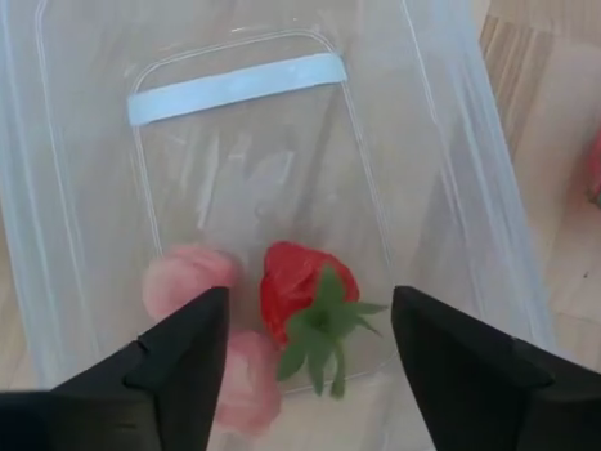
Prompt: How far ahead of your fingertips is the red strawberry @ <301, 299>, counting only the way the gripper faces in centimetres?
Response: 2

